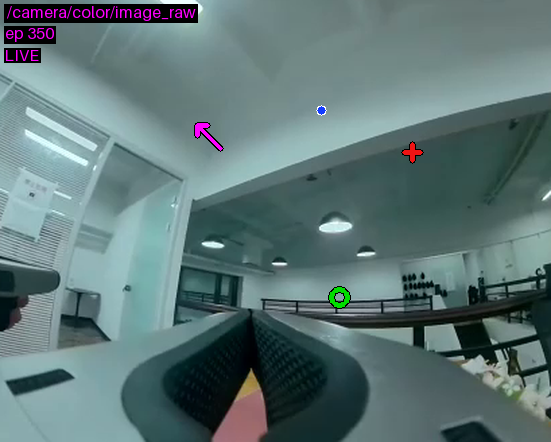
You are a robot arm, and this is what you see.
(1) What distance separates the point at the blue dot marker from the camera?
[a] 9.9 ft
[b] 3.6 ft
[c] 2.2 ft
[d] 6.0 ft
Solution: [d]
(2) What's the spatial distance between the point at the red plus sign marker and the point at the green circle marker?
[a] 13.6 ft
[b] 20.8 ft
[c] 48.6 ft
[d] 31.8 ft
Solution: [a]
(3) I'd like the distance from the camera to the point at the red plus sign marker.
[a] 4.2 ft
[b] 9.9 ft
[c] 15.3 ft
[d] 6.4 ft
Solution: [b]
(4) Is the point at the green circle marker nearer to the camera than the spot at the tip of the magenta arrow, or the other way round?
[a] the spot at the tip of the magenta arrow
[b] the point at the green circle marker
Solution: [a]
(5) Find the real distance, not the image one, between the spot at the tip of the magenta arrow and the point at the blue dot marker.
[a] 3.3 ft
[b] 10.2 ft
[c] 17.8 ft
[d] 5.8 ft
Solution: [d]
